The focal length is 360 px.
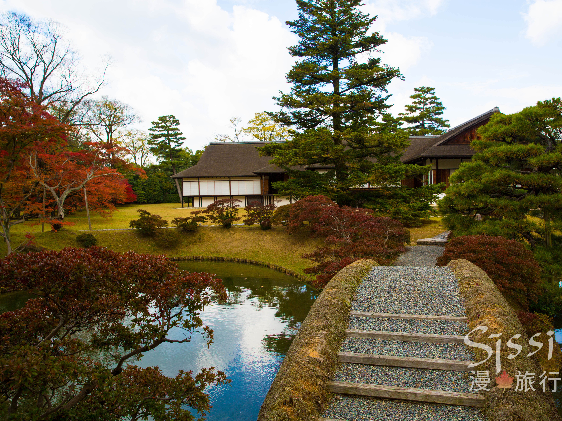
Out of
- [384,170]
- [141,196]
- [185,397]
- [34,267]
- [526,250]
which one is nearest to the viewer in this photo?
[34,267]

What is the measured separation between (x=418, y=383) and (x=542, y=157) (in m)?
5.68

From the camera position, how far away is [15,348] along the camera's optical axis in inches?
103

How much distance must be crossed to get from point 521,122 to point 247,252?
1037 cm

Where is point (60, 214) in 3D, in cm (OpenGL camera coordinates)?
(-945, -16, -1581)

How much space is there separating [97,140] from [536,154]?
31027 mm

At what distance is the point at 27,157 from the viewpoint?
13.2 m

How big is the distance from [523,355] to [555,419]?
55 centimetres

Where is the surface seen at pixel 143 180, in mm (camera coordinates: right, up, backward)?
(-12150, 2662, -32459)

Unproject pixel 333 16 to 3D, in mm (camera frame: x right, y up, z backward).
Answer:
(2165, 8016, -14737)

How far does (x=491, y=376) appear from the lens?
3.13 m

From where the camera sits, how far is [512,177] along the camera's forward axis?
6998 millimetres

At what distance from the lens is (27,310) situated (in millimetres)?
3379

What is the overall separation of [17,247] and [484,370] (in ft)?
41.2

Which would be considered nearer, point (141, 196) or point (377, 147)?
point (377, 147)

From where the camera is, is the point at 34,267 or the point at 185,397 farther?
the point at 185,397

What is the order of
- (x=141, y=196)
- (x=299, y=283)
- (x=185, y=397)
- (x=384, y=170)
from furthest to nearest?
(x=141, y=196) → (x=384, y=170) → (x=299, y=283) → (x=185, y=397)

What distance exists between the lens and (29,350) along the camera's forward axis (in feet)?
7.98

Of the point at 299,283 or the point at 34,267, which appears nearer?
the point at 34,267

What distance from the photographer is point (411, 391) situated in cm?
308

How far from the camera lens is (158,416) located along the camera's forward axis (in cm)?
323

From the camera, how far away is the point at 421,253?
9.97m

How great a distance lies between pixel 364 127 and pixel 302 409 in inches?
531
